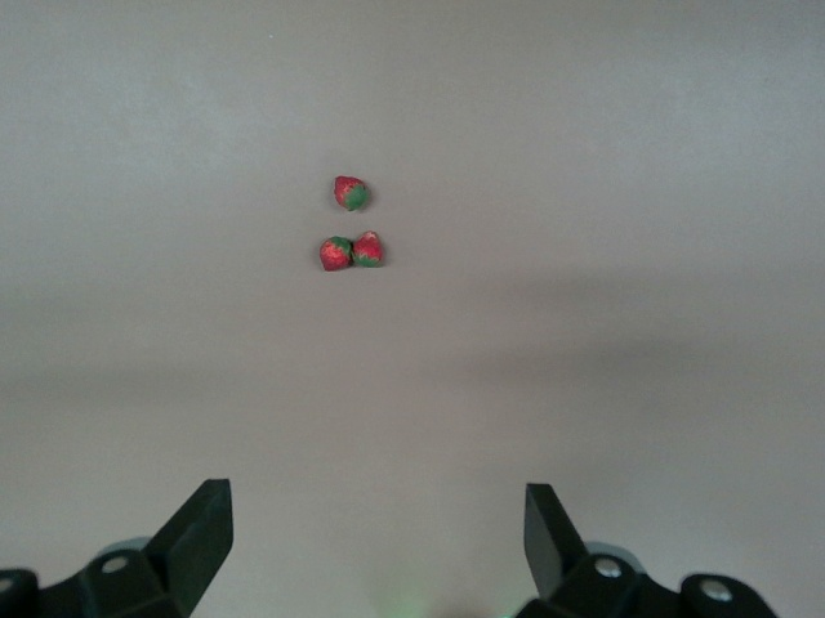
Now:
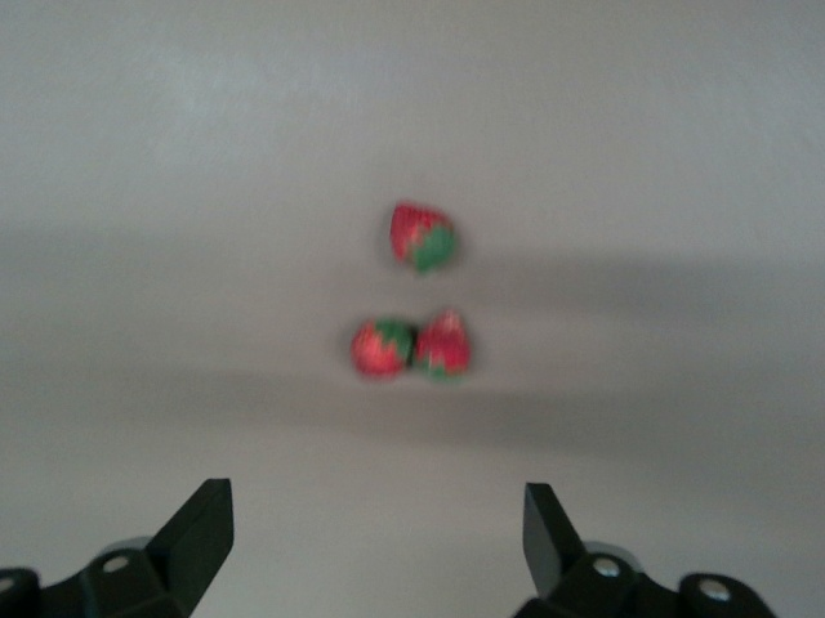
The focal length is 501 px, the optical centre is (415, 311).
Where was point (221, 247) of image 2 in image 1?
[246, 208]
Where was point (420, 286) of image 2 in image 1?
[353, 219]
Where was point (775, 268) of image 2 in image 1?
[531, 195]
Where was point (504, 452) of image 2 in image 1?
[407, 308]
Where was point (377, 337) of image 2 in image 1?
[331, 245]
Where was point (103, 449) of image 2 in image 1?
[185, 330]
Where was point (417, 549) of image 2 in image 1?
[366, 371]
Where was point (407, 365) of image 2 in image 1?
[350, 259]
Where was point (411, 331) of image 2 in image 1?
[350, 243]
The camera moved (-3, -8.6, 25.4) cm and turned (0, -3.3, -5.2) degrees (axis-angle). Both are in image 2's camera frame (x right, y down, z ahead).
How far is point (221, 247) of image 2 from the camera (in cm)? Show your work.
Same point in image 1: (246, 208)
Lens distortion: small
Corrected for the turn = (246, 208) rotated by (0, 3.3, 5.2) degrees = (287, 196)
Disparity in x = 287 − 221 = 66 px
Pixels from centre = 287 − 415 = -128 px
Depth = (focal length × move right − pixels from centre × move ahead) ÷ disparity = (501 × (-3) − (-128) × 25.4) ÷ 66 = (-1503 − (-3251.2)) ÷ 66 = 1748.2 ÷ 66 = 26.5 cm
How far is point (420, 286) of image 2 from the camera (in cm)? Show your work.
Same point in image 1: (353, 219)
Lens distortion: small
Corrected for the turn = (353, 219) rotated by (0, 3.3, 5.2) degrees = (391, 216)
Disparity in y = 216 − 286 = -70 px
Pixels from centre = 216 − 311 = -95 px
Depth = (focal length × move down − pixels from centre × move ahead) ÷ disparity = (501 × (-8.6) − (-95) × 25.4) ÷ (-70) = (-4308.6 − (-2413)) ÷ (-70) = -1895.6 ÷ (-70) = 27.1 cm
